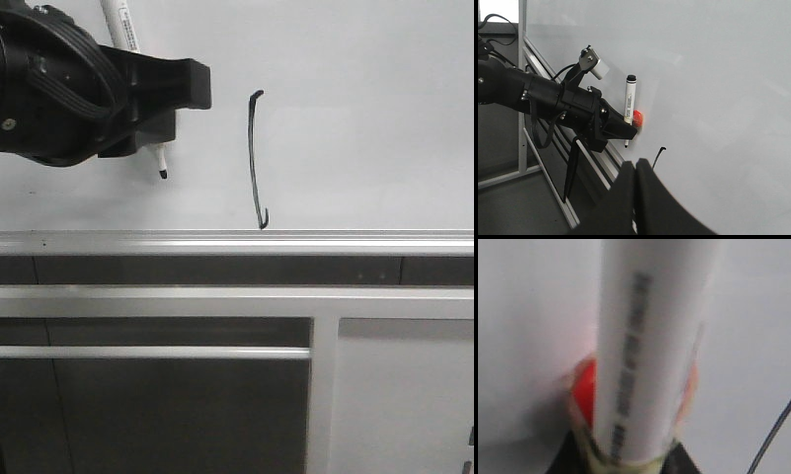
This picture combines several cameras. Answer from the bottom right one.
The pen at x=667, y=312 is located 6.9 cm from the end effector's fingertips.
The separation between the fingertips and the stroke at x=783, y=429 measures 7.5 cm.
